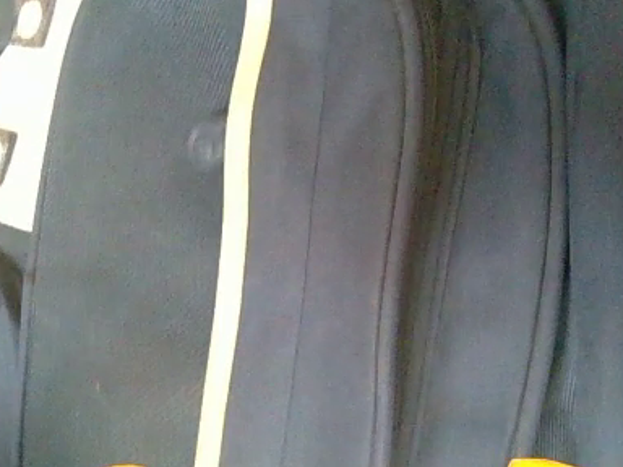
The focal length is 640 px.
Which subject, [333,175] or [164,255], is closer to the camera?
[333,175]

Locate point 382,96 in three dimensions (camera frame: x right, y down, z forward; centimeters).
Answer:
(1.8, -3.5, 16.7)

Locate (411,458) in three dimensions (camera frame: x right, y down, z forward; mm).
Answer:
(27, 61, 170)

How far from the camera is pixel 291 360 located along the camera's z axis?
0.18 metres

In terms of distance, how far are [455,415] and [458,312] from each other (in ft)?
0.09

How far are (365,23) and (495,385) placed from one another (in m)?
0.10

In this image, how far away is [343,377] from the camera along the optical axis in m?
0.17

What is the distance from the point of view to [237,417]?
0.614 ft

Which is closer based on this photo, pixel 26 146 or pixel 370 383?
pixel 370 383

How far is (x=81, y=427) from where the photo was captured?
236 mm

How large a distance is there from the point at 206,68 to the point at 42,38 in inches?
4.11

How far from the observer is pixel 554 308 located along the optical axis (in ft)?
0.52

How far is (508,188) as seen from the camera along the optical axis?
16.5cm

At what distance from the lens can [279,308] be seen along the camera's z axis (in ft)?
0.60

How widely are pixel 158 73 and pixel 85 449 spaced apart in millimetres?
139

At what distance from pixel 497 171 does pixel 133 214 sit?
0.12 metres

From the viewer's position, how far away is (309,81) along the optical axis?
178mm

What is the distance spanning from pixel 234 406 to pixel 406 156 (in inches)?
3.48

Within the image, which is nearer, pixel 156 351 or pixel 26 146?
pixel 156 351

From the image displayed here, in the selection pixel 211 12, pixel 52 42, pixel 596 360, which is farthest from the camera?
pixel 52 42

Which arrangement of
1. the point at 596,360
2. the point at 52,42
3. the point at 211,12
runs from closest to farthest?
the point at 596,360
the point at 211,12
the point at 52,42

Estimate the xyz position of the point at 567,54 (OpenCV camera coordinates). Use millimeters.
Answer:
(66, -46, 167)

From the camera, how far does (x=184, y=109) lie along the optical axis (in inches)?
8.20
